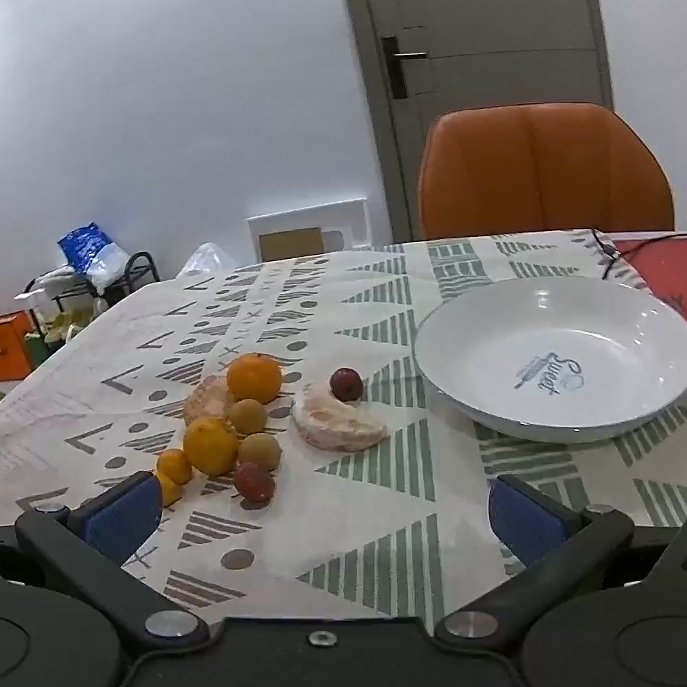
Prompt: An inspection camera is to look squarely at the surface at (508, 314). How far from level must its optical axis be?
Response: 51°

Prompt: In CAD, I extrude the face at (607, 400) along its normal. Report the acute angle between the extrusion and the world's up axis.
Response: 4°

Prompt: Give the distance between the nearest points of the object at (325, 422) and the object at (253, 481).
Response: 4.3 cm

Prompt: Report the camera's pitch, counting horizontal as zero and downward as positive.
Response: 28°

